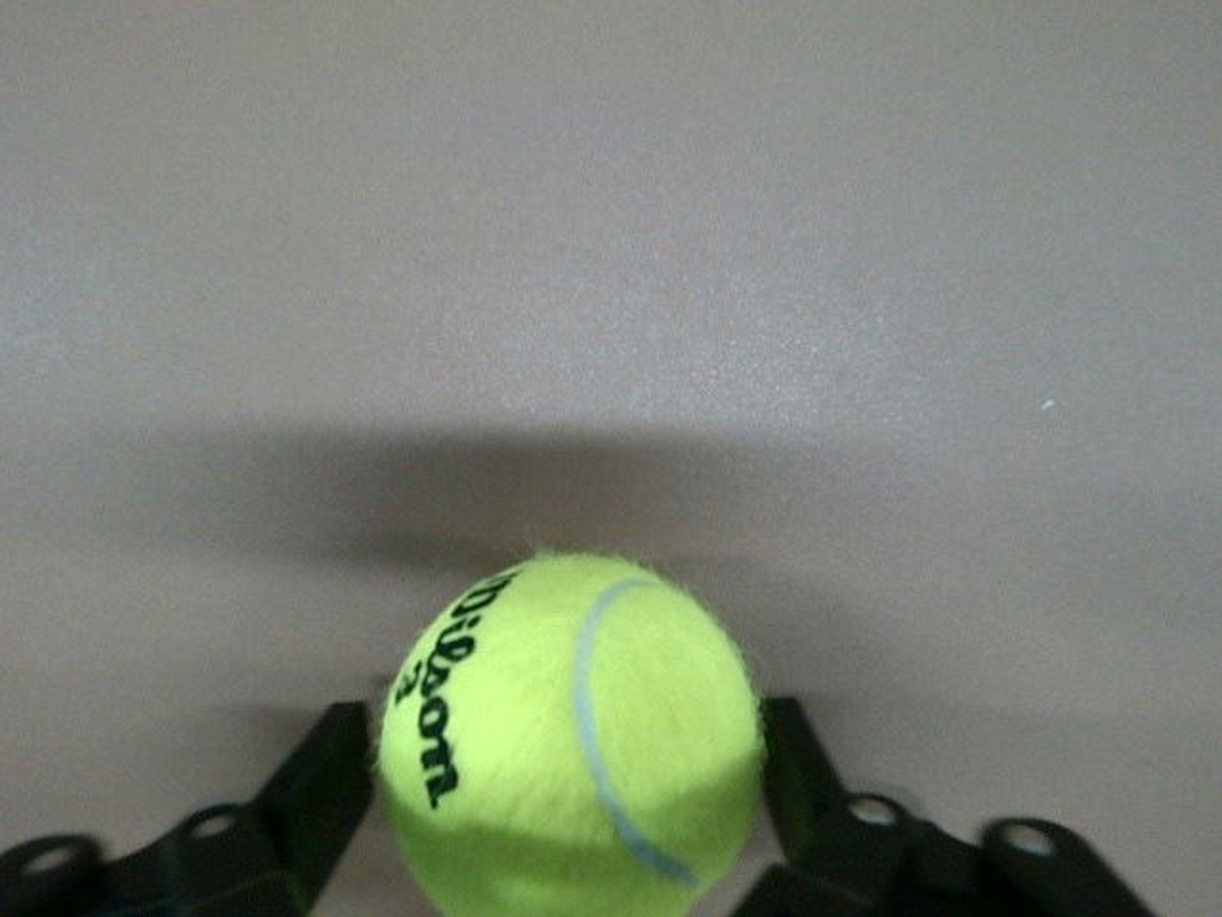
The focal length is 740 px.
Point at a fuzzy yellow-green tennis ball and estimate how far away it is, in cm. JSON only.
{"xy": [569, 755], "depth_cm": 11.1}
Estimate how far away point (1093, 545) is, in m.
0.161
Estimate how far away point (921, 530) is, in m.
0.162
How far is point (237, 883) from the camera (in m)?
0.095
